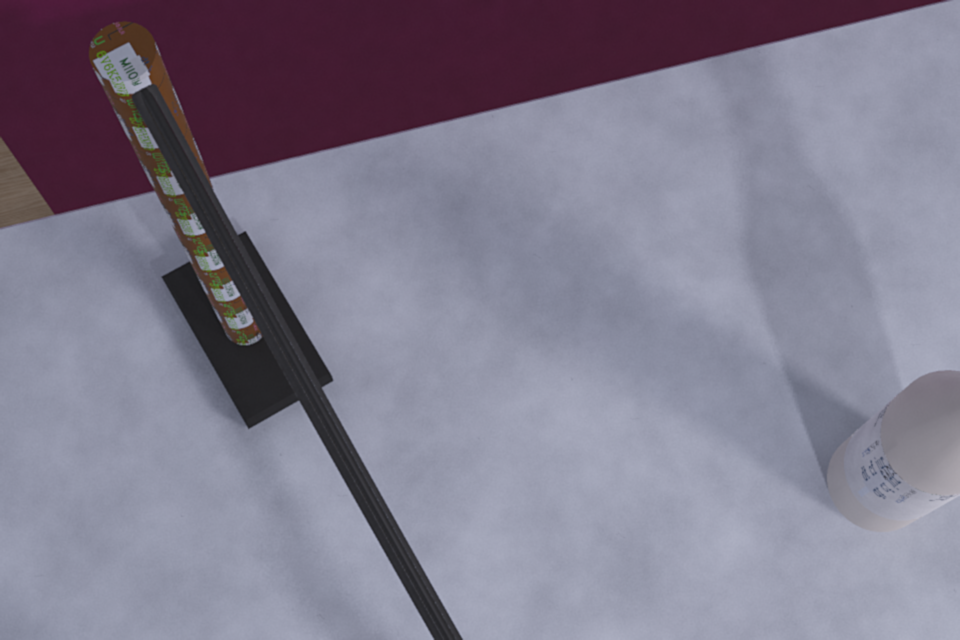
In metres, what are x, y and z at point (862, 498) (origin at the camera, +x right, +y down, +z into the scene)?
(0.212, 0.099, 0.823)

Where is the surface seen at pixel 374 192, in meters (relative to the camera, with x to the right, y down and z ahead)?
(-0.066, -0.079, 0.924)

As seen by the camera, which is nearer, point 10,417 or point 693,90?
point 10,417

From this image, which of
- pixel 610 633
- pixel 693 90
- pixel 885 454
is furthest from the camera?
pixel 693 90

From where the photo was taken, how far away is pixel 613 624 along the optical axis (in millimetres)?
847

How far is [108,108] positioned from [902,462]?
85.2 centimetres

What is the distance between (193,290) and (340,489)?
14.9cm

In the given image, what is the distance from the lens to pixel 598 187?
3.045 feet

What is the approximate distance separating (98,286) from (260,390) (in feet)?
0.410

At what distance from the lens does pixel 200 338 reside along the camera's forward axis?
878mm

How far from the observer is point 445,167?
0.930 m

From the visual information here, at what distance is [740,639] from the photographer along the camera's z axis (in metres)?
0.846

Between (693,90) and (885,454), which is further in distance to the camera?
(693,90)

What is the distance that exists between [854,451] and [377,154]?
343 mm

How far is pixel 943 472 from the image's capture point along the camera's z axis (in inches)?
28.62

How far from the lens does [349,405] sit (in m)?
0.883

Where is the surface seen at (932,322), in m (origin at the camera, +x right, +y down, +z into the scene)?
(0.276, 0.002, 0.905)

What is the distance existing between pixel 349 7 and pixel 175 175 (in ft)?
2.441

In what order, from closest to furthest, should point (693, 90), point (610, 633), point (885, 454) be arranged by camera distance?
point (885, 454) < point (610, 633) < point (693, 90)

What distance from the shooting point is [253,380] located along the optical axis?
0.871 meters

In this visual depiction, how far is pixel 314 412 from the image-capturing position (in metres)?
0.606

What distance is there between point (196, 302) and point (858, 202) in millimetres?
413

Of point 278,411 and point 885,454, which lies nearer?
point 885,454
